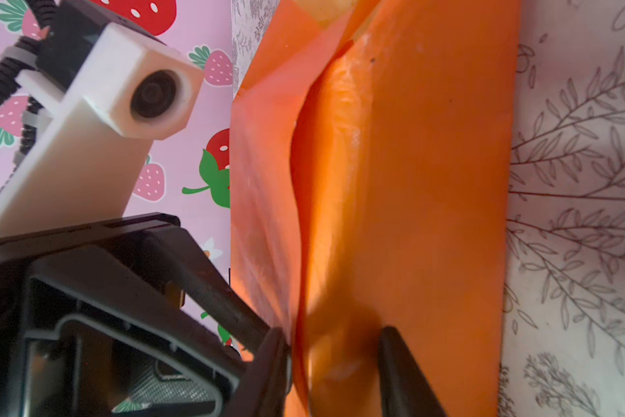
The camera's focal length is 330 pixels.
Relative to my fingertips, how far to the side is the glossy bright orange paper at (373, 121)?
=> 1.1 centimeters right
Vertical misalignment, gripper frame, to the glossy bright orange paper: how much and which way?
=> 5.8 centimeters up
Distance the end effector must still advance to draw even with the glossy bright orange paper?
=> 1.8 centimeters
